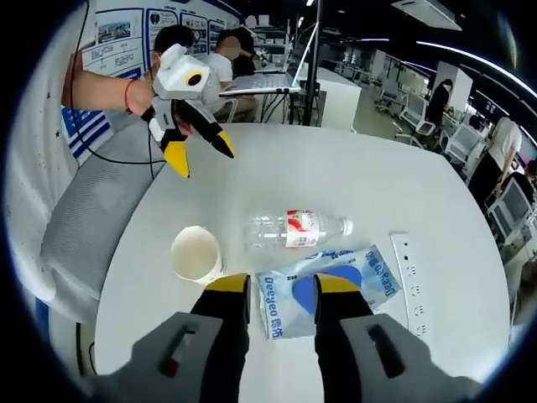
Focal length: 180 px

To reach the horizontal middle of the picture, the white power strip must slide left.
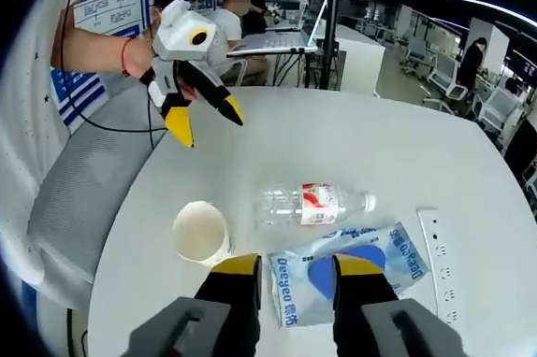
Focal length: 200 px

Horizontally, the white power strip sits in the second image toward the right.
